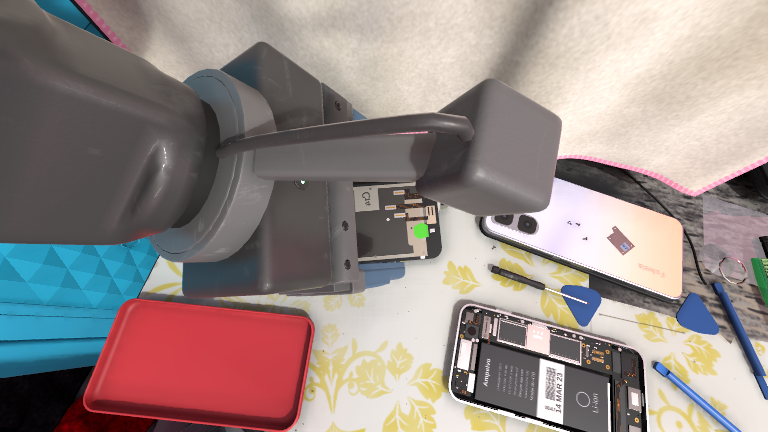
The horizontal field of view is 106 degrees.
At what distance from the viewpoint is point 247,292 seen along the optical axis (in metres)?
0.098

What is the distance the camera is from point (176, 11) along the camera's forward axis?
0.163 m

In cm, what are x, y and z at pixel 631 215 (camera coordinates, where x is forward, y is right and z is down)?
(25.2, 21.4, 0.0)

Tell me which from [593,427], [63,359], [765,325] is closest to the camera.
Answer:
[593,427]

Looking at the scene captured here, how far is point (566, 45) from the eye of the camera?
14.0cm

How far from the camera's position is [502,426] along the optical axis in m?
0.201

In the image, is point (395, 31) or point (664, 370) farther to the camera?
point (664, 370)

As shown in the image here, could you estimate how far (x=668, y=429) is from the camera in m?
0.204

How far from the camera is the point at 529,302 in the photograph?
0.761 feet

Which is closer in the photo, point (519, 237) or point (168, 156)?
point (168, 156)

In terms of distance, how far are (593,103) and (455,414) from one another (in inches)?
8.76

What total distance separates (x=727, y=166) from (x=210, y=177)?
31.8 cm

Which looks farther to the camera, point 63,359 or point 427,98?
point 63,359

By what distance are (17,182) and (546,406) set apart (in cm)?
27.6

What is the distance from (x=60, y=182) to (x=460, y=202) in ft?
0.313

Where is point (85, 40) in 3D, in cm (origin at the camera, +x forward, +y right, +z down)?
(7.5, -7.7, -4.5)

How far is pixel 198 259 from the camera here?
0.319ft

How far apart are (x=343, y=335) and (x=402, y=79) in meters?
0.185

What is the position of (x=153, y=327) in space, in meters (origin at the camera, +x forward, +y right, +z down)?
(0.215, -0.170, 0.082)

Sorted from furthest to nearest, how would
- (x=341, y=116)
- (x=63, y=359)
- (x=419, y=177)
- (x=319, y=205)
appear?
(x=63, y=359)
(x=341, y=116)
(x=319, y=205)
(x=419, y=177)

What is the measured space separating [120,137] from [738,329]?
0.388 metres

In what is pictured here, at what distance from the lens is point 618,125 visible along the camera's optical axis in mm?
199

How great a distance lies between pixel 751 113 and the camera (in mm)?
172
